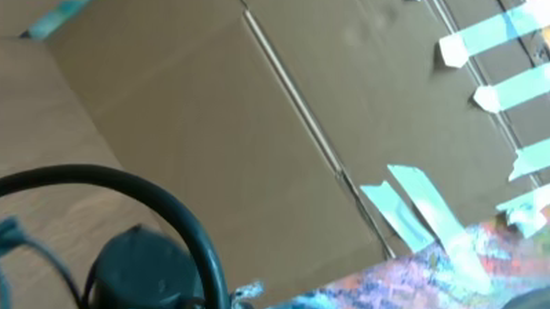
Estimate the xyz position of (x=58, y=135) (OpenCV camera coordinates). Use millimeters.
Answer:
(-450, -39, 889)

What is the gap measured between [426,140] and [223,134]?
16.42 inches

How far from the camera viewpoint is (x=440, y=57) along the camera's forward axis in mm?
890

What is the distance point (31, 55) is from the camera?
0.935 metres

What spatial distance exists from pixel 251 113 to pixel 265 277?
1.276ft

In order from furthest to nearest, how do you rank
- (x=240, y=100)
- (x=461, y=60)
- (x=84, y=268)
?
(x=240, y=100) → (x=461, y=60) → (x=84, y=268)

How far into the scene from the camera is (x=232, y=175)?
1004mm

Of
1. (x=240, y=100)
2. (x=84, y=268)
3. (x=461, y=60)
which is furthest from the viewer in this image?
(x=240, y=100)

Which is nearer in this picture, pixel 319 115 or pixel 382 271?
pixel 319 115

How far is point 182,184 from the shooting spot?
1.027 metres

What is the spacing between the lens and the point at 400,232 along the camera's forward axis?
3.227 feet

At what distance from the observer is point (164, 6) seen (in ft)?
3.085

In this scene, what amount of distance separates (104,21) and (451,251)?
902 mm

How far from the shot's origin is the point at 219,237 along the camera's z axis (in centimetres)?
104.5

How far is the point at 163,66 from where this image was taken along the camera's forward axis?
0.971m

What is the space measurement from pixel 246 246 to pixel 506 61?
647 mm

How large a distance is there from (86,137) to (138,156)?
0.415 ft

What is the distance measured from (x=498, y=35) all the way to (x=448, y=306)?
0.568 m

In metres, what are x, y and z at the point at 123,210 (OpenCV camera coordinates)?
(-0.337, 0.124, 0.963)

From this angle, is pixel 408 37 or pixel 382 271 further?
pixel 382 271

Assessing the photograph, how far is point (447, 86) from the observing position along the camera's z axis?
902mm

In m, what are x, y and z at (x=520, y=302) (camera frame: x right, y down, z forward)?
(0.507, 0.309, 0.981)

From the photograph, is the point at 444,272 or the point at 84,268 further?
the point at 444,272
